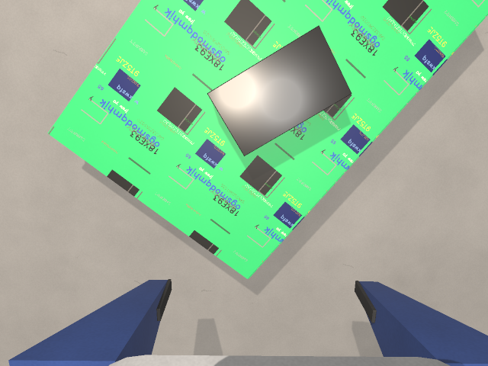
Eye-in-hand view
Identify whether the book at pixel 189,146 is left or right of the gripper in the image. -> left
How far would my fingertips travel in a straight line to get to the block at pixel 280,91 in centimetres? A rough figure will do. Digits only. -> 9
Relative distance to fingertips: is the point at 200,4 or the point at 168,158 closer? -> point at 168,158
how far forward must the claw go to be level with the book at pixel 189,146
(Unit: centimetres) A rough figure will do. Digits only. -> 4
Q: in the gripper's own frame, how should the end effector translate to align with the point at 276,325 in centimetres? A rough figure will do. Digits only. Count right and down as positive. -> [+1, +7]
